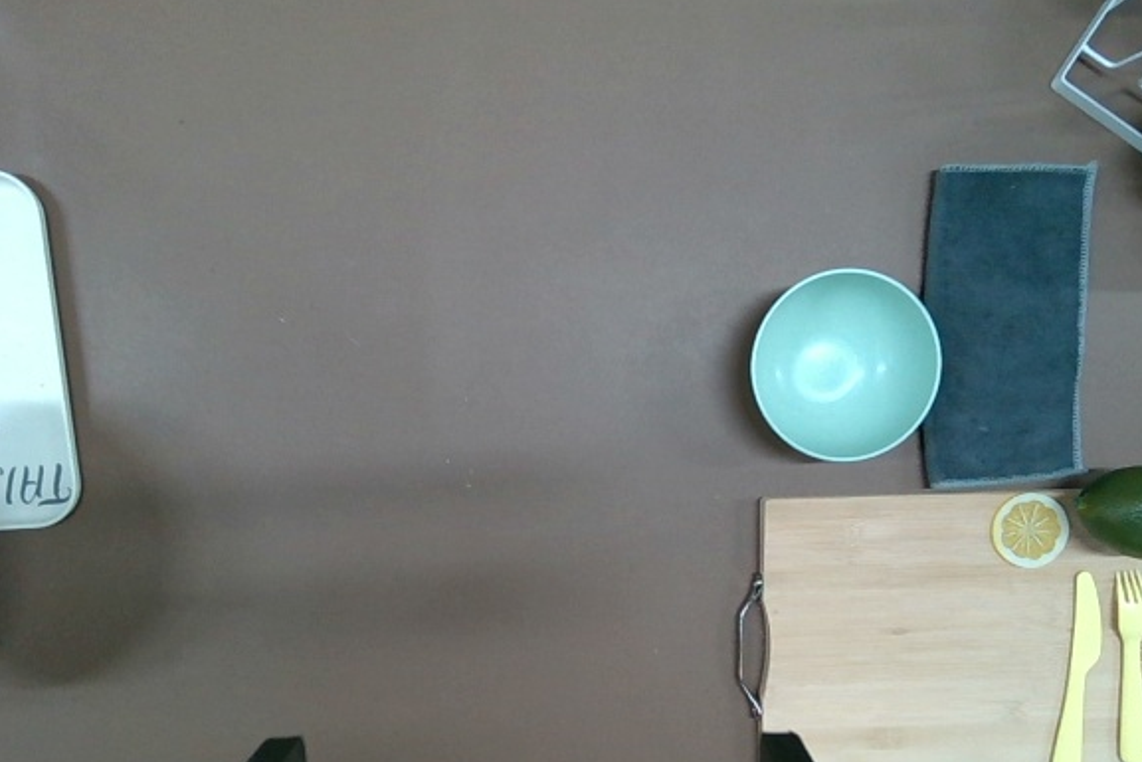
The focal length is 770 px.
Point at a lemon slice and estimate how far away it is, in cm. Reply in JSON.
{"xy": [1028, 525], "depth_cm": 58.3}
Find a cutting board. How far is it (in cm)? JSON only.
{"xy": [919, 652], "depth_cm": 59.5}
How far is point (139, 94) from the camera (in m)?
0.56
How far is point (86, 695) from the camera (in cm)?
60.8
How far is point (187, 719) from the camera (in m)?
0.61
